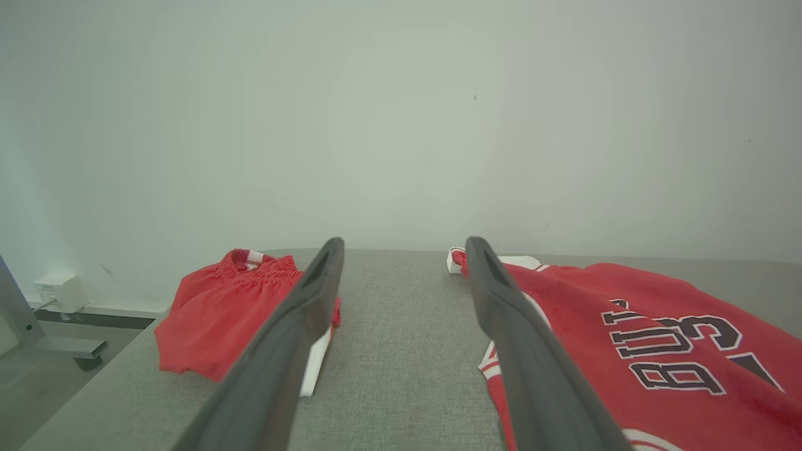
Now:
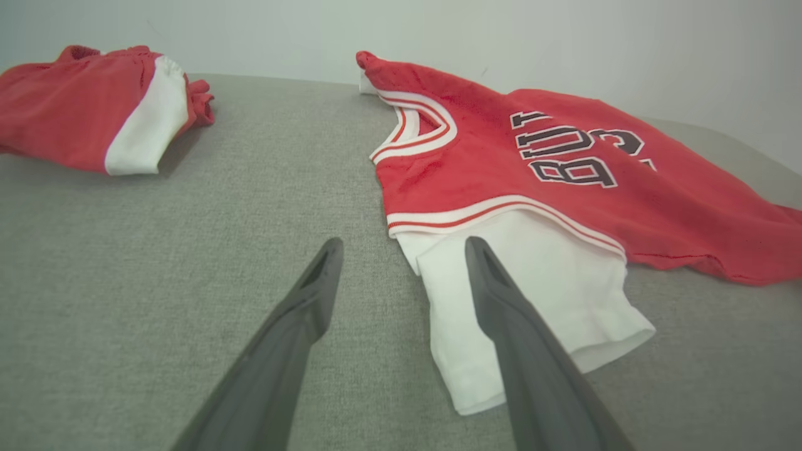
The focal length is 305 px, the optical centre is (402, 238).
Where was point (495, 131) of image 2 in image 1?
[589, 327]
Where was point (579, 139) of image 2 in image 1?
[676, 342]
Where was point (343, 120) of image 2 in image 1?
[444, 314]
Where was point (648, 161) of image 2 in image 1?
[750, 356]
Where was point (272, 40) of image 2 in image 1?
[364, 210]
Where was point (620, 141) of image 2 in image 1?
[716, 332]
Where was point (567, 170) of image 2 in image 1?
[670, 373]
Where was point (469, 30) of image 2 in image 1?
[532, 191]
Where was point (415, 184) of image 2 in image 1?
hidden
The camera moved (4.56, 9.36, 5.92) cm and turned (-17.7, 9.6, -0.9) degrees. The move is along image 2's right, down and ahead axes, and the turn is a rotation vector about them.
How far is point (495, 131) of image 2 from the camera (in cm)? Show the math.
In image 1: (589, 327)
Lens distortion: small
Without the rotation = (589, 327) rotated by (17.7, -9.6, 0.9) degrees = (518, 229)
Shift in y = 229 - 131 = 98 px
Pixels from centre = 229 - 238 = -9 px
Depth = (focal length * move down - pixels from centre * move ahead) / shift = (305 * 9.36 - (-9) * 5.92) / 98 = (2854.8 - (-53.28)) / 98 = 2908.08 / 98 = 29.7 cm
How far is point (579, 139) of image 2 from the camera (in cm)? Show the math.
In image 1: (676, 342)
Lens distortion: too large to triangulate
Estimated depth ≈ 26.0 cm
